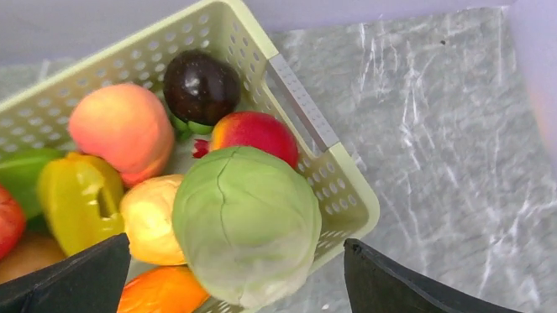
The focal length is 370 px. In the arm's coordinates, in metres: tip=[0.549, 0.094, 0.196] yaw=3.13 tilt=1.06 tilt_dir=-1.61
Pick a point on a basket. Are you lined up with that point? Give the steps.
Basket: at (215, 26)
Spot straight below the gripper: (233, 249)
Error right in the image ~ -0.014 m
Error up in the image ~ 0.177 m
Image right, in the arm's axes = (cos(yaw), sin(yaw)) = (cos(3.13), sin(3.13)) = (-1.000, 0.012)
Image up, in the arm's axes = (-sin(yaw), cos(yaw)) = (-0.012, -1.000)
Move = error right * image right + error up * image up = -0.014 * (-1.000, 0.012) + 0.177 * (-0.012, -1.000) = (0.012, -0.177) m
New position = tip + move = (0.549, 0.094) + (0.012, -0.177) = (0.561, -0.083) m
Distance to move = sqrt(0.012**2 + (-0.177)**2) = 0.177 m
Lined up (within 0.02 m)? 0.177 >= 0.02, so no
